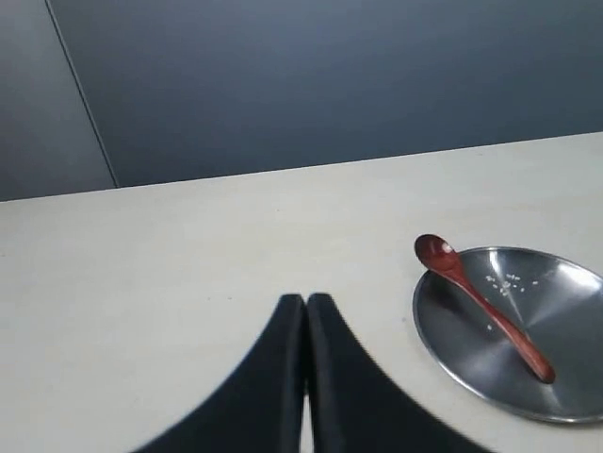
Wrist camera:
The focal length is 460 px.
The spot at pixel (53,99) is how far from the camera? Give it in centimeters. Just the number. 82.8
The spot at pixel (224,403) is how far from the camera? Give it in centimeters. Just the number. 7.0
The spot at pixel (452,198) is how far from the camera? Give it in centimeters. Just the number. 61.6
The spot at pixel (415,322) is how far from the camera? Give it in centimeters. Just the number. 43.2
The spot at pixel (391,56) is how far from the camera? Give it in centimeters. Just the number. 84.0
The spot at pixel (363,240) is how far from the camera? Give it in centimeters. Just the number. 55.7
